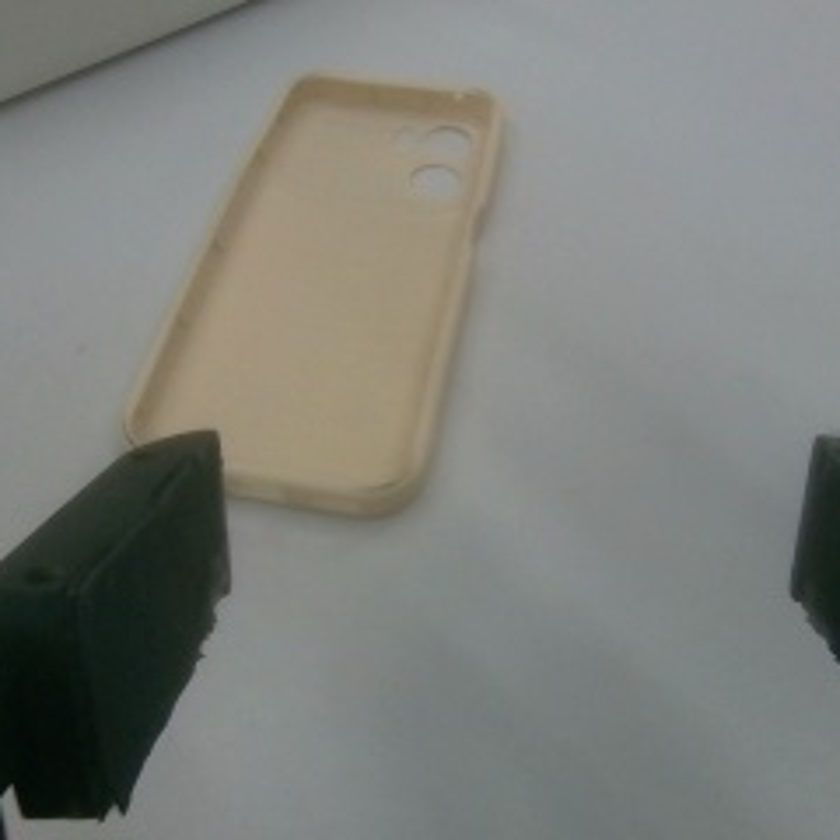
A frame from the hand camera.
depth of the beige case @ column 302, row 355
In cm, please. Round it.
Maybe 22 cm.
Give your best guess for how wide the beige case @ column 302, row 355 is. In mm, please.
Close to 86 mm.
